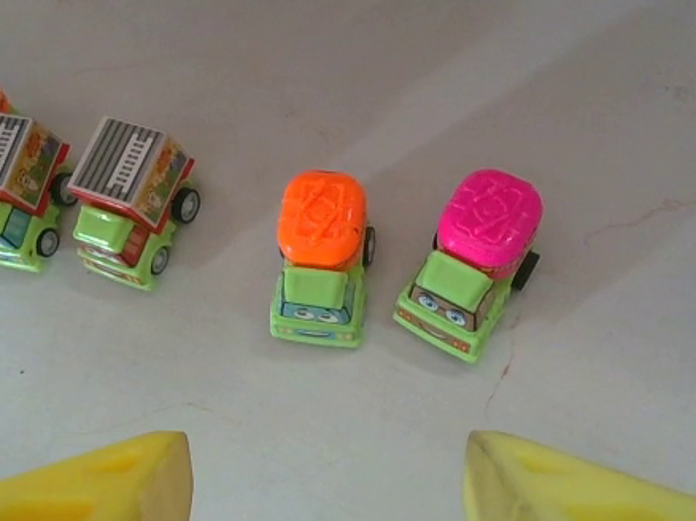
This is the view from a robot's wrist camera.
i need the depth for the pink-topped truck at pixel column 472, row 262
17.6 centimeters
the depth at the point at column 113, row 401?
21.2 centimeters
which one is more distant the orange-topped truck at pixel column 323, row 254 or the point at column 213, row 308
The point at column 213, row 308
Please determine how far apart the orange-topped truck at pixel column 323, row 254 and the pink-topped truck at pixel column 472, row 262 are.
4.2 centimeters
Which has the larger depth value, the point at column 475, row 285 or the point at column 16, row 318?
The point at column 16, row 318
